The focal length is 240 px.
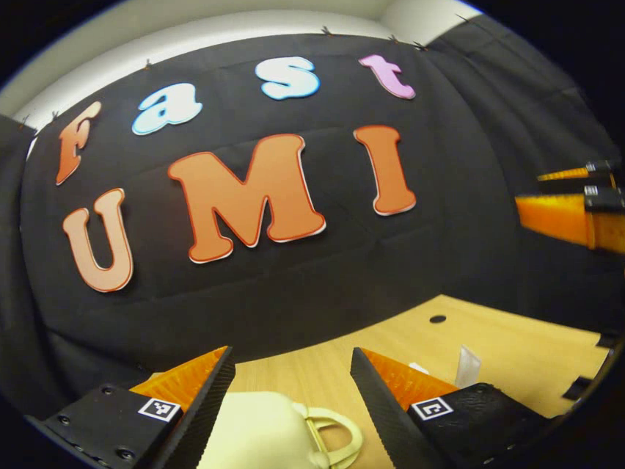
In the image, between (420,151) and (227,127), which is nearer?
(227,127)

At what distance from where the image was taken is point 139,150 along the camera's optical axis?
521mm

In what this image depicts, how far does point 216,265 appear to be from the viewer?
596 millimetres

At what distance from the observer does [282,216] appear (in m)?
0.626

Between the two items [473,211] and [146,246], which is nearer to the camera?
[146,246]

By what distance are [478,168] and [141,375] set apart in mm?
1618

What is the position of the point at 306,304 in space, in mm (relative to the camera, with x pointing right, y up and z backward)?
(-14, -236, -673)

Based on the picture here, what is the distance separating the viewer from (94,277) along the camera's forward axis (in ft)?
1.625

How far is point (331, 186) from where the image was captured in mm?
656

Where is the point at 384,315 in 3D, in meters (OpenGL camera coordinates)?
(0.254, -0.309, -0.737)

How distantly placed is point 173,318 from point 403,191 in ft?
2.755

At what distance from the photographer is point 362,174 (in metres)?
0.669

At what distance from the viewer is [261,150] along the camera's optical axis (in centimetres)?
59.7

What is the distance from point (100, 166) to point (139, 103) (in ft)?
0.904

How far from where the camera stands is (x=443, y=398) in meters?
0.059

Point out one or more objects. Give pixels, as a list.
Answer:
- cream suitcase (264, 450)
- pale wooden desk (505, 348)

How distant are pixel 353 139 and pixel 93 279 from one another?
0.974 m
